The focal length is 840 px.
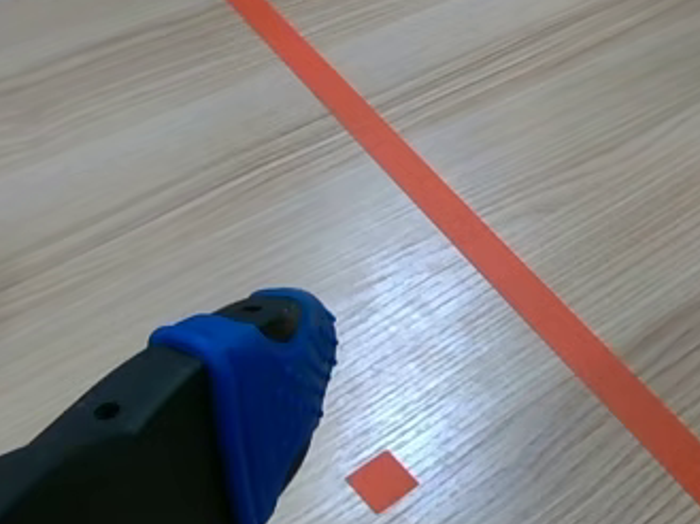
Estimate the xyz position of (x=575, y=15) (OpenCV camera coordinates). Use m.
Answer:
(0.138, -0.151, 0.502)

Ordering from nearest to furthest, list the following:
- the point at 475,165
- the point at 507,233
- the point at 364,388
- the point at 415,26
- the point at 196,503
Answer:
the point at 196,503 → the point at 364,388 → the point at 507,233 → the point at 475,165 → the point at 415,26

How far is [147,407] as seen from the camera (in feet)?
0.30

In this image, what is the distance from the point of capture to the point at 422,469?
321 millimetres

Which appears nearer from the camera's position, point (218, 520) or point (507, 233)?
point (218, 520)

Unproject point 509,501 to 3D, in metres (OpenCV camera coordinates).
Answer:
(0.061, 0.091, 0.310)

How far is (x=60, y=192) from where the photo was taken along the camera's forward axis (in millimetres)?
430

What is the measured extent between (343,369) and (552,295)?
9.9cm

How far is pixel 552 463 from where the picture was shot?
12.51 inches

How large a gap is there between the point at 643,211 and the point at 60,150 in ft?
0.97

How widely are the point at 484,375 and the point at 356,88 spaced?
19.5cm

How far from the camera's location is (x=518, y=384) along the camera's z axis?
34.2 centimetres

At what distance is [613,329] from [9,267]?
27.2 centimetres

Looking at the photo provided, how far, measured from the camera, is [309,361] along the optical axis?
119 mm

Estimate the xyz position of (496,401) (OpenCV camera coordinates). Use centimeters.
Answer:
(6.0, 5.7, 33.8)

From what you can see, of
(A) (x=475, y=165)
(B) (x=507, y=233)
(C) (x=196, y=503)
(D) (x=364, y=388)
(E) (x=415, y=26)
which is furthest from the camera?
(E) (x=415, y=26)

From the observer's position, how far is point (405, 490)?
317 mm

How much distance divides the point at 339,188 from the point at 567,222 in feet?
0.37

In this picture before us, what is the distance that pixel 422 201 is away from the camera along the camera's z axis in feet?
1.35

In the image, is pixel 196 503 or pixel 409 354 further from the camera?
pixel 409 354

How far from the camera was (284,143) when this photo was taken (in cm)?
44.3

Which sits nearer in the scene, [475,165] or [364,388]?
[364,388]

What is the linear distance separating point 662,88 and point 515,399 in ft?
0.73
